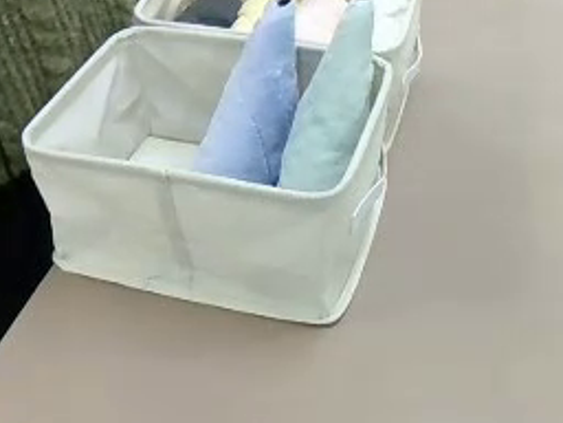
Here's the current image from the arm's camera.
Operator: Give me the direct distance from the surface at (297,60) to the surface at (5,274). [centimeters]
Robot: 40.9 centimeters
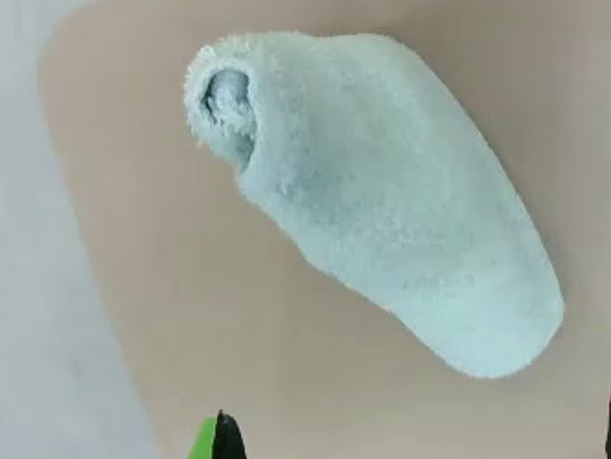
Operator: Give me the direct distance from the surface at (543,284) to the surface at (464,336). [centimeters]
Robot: 5.7 centimeters
